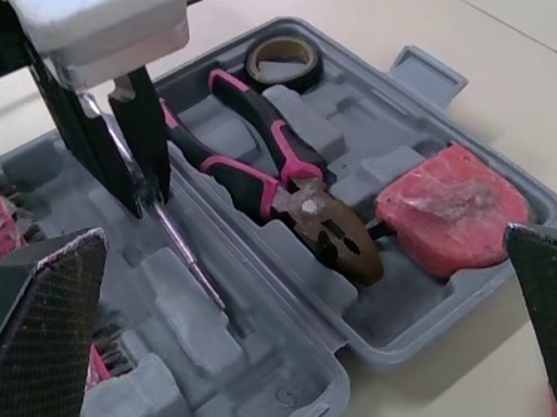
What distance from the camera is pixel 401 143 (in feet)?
0.98

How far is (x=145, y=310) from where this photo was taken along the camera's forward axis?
0.25m

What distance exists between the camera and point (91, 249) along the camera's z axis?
94mm

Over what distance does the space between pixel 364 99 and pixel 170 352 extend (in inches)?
6.73

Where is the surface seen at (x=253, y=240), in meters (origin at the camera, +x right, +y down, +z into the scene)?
(-0.011, 0.014, 0.251)

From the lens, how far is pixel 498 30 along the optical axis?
0.37m

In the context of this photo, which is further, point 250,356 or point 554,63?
point 554,63

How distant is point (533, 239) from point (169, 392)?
0.524 ft

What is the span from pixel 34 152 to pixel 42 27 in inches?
6.53

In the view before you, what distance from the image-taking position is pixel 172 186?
0.27 meters

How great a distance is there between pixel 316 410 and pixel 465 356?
2.53 inches

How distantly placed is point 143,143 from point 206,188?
0.141 ft

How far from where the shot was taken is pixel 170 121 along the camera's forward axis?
29.8cm

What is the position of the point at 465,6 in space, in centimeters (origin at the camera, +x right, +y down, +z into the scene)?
(12.3, -13.3, 38.4)

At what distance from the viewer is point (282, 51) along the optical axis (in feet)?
1.12

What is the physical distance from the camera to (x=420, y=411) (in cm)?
21.6

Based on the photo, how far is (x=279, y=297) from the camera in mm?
236

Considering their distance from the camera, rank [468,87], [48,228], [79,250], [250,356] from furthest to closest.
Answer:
[468,87], [48,228], [250,356], [79,250]

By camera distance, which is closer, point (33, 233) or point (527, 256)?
point (527, 256)

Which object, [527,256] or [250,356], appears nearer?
[527,256]

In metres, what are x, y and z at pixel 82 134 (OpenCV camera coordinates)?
(-0.075, -0.028, 0.221)

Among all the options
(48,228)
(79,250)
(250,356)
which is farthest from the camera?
(48,228)

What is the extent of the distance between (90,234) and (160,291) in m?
0.15
